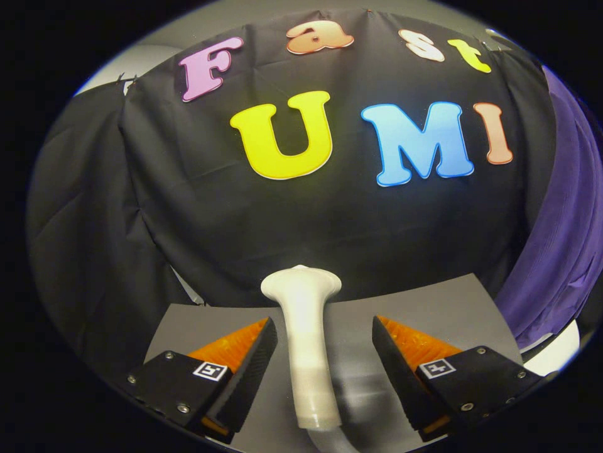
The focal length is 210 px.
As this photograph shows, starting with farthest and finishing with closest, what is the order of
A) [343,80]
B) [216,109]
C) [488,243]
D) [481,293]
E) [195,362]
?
[488,243]
[216,109]
[343,80]
[481,293]
[195,362]

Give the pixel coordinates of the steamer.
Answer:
(305, 340)

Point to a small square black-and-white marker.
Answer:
[210,370]

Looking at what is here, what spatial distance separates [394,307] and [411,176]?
0.53 metres

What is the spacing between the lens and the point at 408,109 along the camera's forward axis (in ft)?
1.60

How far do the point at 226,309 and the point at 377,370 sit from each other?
0.823 feet

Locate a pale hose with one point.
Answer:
[332, 440]

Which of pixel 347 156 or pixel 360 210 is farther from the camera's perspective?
pixel 360 210

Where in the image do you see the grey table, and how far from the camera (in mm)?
(448,308), 200 mm

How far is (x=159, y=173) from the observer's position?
56.6 cm

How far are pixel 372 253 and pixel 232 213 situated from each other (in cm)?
52.8

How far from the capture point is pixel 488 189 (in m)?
0.54

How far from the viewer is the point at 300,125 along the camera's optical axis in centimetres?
57.7

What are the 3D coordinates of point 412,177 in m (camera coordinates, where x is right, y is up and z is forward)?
(0.359, 0.188, 0.586)

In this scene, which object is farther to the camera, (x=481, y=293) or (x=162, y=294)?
(x=162, y=294)

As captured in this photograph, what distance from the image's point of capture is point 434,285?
0.24 m

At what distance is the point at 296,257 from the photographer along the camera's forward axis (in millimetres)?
743

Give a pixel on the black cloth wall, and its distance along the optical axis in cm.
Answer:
[304, 220], 69.7 cm

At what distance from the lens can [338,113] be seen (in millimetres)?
544

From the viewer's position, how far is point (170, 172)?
22.89 inches

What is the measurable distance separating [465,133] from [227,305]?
122.2 cm

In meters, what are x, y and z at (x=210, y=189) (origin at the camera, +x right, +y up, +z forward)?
(-0.309, 0.146, 0.642)
